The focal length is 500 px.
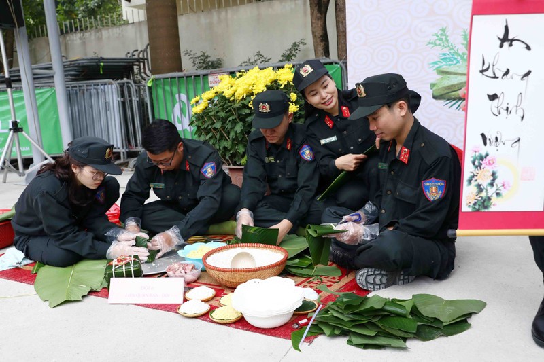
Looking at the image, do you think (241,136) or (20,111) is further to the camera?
(20,111)

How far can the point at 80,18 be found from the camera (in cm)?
1630

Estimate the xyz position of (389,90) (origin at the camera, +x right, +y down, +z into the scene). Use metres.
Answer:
(0.63, -0.48, 2.66)

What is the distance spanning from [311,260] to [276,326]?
803 millimetres

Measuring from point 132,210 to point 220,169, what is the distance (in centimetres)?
77

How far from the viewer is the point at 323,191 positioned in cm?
379

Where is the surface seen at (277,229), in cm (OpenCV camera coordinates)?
(4, 31, 318)

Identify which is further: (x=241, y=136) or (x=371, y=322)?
(x=241, y=136)

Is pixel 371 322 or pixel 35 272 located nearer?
pixel 371 322

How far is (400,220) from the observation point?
2.71 m

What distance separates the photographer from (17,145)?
693 centimetres

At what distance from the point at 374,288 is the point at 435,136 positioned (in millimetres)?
915

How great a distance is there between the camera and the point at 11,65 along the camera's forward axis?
554 inches

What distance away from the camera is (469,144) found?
203 centimetres

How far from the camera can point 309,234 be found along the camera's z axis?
2.79m

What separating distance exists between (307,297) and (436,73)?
2835 millimetres

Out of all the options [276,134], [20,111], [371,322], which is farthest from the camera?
[20,111]

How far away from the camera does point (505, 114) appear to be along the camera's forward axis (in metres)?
2.01

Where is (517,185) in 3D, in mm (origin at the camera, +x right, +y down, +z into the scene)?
(1005, 19, 2039)

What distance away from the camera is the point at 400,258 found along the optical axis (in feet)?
8.45

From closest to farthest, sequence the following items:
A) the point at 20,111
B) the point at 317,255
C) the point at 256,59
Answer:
the point at 317,255
the point at 20,111
the point at 256,59

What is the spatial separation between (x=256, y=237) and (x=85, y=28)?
14.4 meters

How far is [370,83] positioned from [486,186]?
0.92 meters
